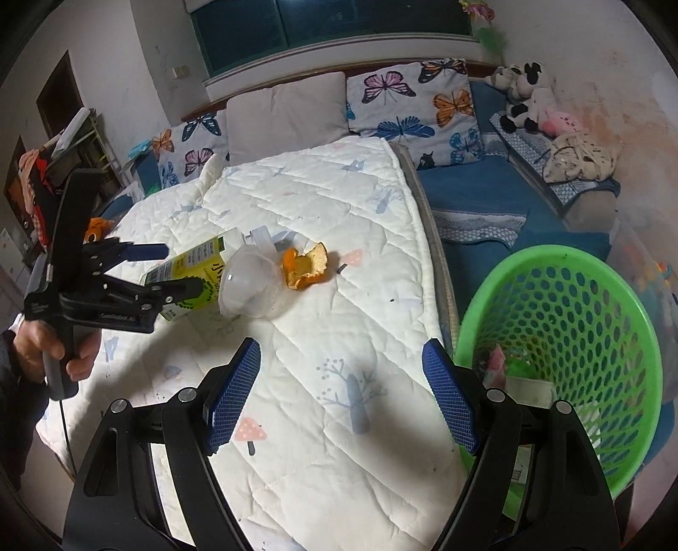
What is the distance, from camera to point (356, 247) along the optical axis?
0.906 feet

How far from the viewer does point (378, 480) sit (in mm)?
129

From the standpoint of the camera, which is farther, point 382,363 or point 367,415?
point 382,363

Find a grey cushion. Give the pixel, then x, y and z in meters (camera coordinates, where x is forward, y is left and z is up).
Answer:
(288,115), at (0.955, 0.224, 0.675)

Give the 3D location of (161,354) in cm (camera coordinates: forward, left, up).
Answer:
(22.7, 19.6, -8.9)

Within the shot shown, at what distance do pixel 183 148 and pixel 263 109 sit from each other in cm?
47.1

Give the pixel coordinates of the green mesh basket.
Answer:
(593, 305)

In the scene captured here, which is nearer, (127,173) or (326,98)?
(326,98)

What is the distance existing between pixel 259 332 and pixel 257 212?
208mm

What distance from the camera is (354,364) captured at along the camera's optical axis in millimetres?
190

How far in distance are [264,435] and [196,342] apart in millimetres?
124

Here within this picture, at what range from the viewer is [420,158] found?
96.8 centimetres

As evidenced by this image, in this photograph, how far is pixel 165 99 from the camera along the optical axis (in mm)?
1107

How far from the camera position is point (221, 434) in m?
0.068

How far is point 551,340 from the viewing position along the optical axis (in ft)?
0.910

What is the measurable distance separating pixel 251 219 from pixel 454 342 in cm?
30.7

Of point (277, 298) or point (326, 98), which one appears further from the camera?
point (326, 98)

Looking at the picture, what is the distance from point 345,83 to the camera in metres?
0.886

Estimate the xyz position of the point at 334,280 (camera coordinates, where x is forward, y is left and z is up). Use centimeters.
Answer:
(25.1, 0.7, -0.7)
